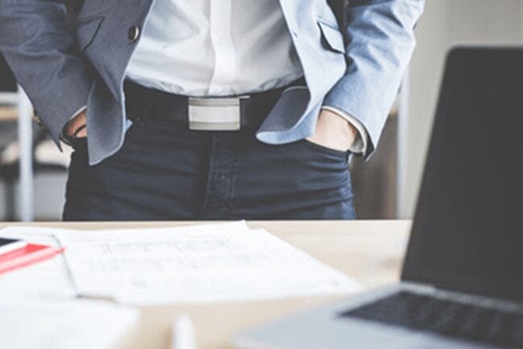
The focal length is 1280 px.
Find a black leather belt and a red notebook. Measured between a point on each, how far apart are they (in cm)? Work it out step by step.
Black leather belt: pixel (202, 107), depth: about 165.5 cm
Red notebook: pixel (4, 263), depth: about 125.7 cm
Gap in the image plane: about 25.8 cm
Depth gap = 165.5 - 125.7 = 39.8 cm
Straight-line distance = sqrt(gap in the image plane^2 + depth gap^2) = sqrt(25.8^2 + 39.8^2) = 47.4 cm
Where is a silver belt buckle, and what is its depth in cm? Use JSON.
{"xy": [215, 114], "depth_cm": 165.4}
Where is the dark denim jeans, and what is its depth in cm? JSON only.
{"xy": [207, 178], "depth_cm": 165.1}
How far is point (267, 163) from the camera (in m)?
1.671
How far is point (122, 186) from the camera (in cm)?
168.1
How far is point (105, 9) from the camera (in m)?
1.704
